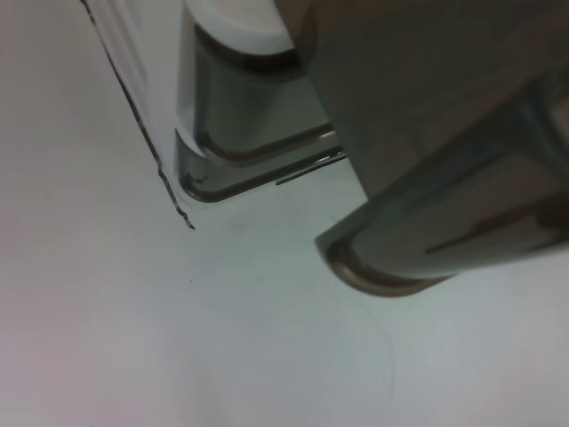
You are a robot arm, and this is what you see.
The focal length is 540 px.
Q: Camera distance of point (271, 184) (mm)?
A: 325 millimeters
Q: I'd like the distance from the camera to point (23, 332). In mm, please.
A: 311 millimeters
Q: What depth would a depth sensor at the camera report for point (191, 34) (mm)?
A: 148 millimeters
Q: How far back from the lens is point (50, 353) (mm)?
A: 311 millimeters
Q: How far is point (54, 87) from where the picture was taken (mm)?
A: 320 millimeters
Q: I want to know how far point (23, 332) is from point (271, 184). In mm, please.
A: 164 millimeters
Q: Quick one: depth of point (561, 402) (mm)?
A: 332 millimeters
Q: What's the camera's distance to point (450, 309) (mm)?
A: 330 millimeters
